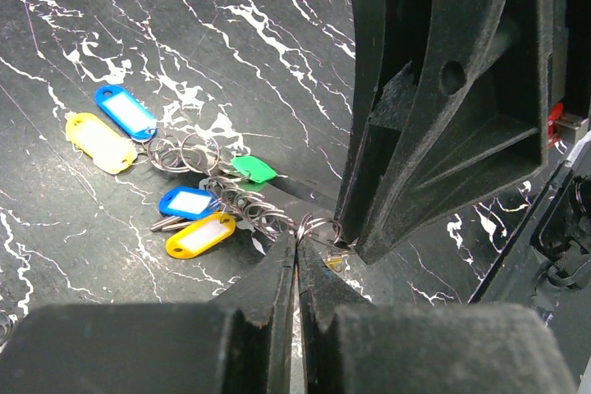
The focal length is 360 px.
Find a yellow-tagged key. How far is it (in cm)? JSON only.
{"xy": [111, 149], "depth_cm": 23.7}
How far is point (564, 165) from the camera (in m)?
0.404
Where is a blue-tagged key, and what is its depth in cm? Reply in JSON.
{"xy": [115, 100], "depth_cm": 24.4}
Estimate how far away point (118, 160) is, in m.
0.236
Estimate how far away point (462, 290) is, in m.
0.300
